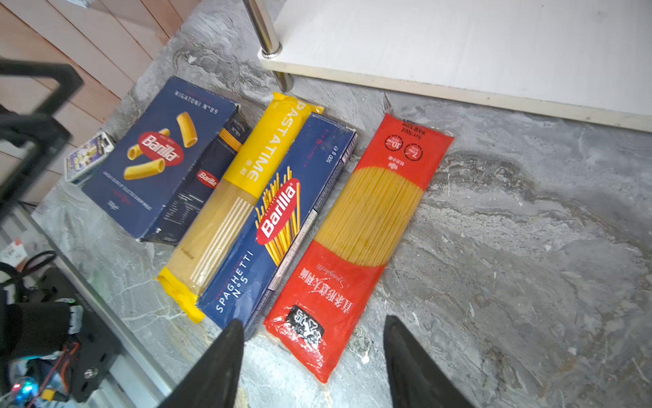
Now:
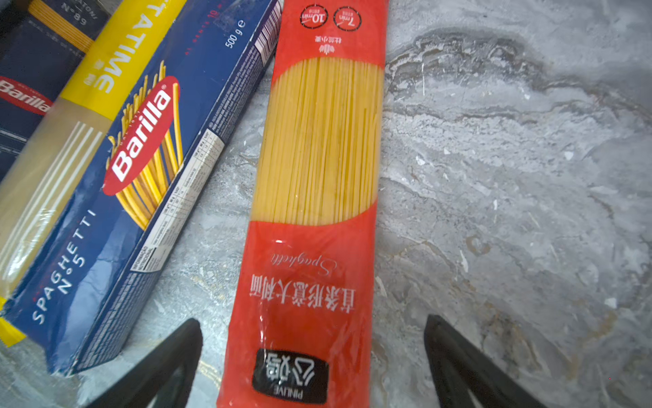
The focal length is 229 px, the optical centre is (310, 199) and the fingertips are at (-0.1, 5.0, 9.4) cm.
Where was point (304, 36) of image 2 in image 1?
[382, 153]
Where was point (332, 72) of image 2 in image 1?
[392, 180]
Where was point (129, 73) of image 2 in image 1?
[267, 170]
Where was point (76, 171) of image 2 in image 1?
[236, 226]
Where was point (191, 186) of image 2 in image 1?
[301, 241]
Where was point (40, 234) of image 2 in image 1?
[216, 261]
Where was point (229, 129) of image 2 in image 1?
[321, 206]
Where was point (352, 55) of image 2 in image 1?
[408, 175]
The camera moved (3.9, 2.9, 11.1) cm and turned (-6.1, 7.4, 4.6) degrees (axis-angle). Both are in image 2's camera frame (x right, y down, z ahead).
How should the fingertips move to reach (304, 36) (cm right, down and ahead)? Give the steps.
Match in image 1: (382, 153)
Lens distortion: small
With the camera's turn undone = (382, 153) rotated by (6.1, -7.4, -4.6) degrees = (347, 124)
Shift in y = 124 - 36 = 88 px
Pixels from centre = 124 - 199 = -75 px
Depth = (focal length × move down - pixels from centre × move ahead) / shift = (229 × 2.9 - (-75) × 11.1) / 88 = (664.1 - (-832.5)) / 88 = 1496.6 / 88 = 17.0 cm
Right of the camera ≈ -0.4 cm
Down from the camera ≈ -11.4 cm
Offset = (right, down, depth) - fingertips = (-0.4, -11.4, 17.0) - (-0.1, 5.0, 9.4) = (-0.3, -16.4, 7.6) cm
Between the fingers? no
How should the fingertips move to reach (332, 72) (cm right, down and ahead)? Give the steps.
Match in image 1: (392, 180)
Lens distortion: small
With the camera's turn undone = (392, 180) rotated by (6.1, -7.4, -4.6) degrees = (358, 151)
Shift in y = 151 - 72 = 79 px
Pixels from centre = 151 - 199 = -48 px
Depth = (focal length × move down - pixels from centre × move ahead) / shift = (229 × 2.9 - (-48) × 11.1) / 79 = (664.1 - (-532.8)) / 79 = 1196.9 / 79 = 15.2 cm
Right of the camera ≈ 1.5 cm
Down from the camera ≈ -7.9 cm
Offset = (right, down, depth) - fingertips = (1.5, -7.9, 15.2) - (-0.1, 5.0, 9.4) = (1.6, -12.9, 5.8) cm
Between the fingers? no
